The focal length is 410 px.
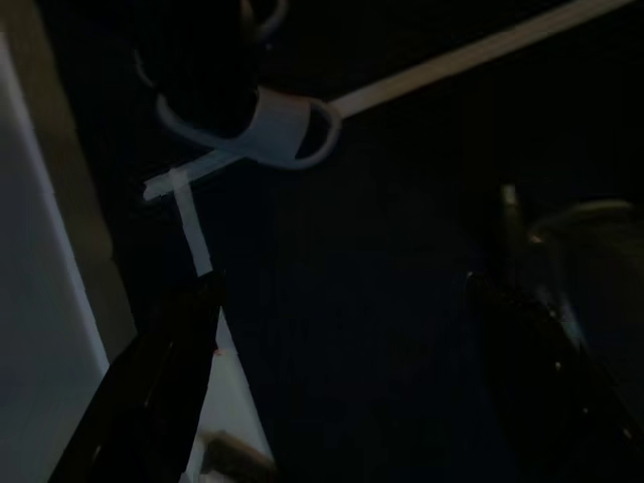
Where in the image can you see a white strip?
[473,55]

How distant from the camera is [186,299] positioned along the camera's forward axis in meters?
0.079

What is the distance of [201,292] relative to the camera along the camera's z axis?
79 millimetres

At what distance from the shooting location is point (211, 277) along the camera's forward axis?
8.7 centimetres
